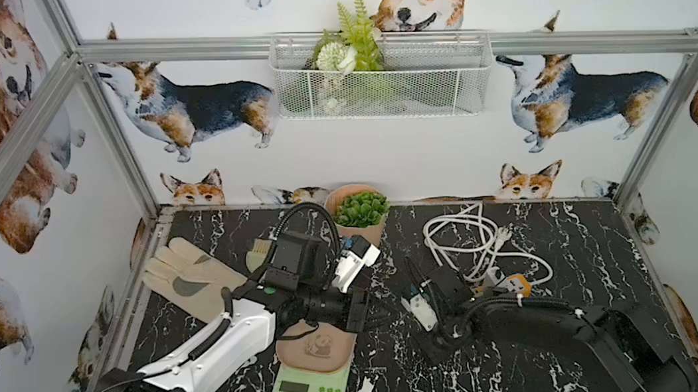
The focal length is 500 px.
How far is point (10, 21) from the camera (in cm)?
78.8
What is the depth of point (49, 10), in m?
0.861
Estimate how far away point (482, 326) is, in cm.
70.7
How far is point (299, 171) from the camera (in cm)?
121.8
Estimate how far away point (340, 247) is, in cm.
77.4
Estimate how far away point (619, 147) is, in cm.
115.6
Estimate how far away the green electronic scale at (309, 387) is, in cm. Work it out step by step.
Physical size ≈ 13.9 cm
Edge pixels: (272, 385), (346, 389)
Size in pixels = √((346 - 272)² + (389 - 385)²) = 74 px
Distance = focal length · physical size / size in pixels = 500 · 13.9 / 74 = 93.9 cm
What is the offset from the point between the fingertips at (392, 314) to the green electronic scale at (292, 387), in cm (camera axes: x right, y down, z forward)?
-18.0, 14.8, 9.9
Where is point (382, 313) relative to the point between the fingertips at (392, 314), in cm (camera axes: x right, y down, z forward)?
-1.6, 0.0, 1.1
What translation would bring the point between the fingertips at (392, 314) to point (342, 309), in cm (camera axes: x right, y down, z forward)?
-7.9, -1.5, -6.3
